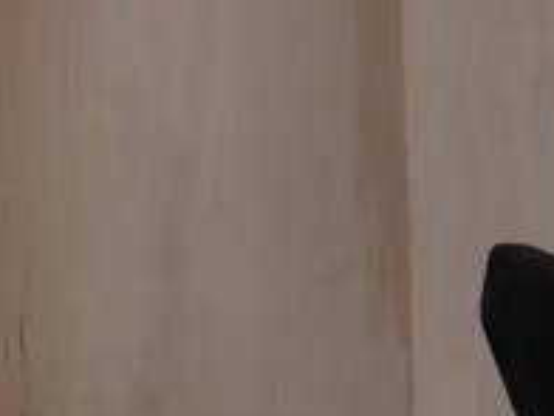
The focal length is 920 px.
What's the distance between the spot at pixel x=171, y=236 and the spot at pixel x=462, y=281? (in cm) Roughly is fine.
8

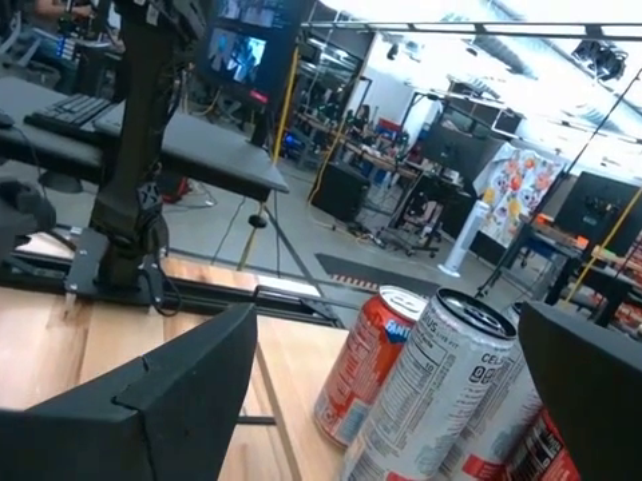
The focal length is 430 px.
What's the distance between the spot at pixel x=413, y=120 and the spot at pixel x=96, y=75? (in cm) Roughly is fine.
338

